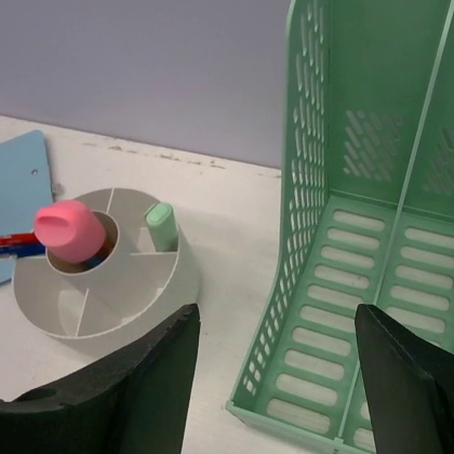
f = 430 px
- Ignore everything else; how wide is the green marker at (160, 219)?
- 2.0 centimetres
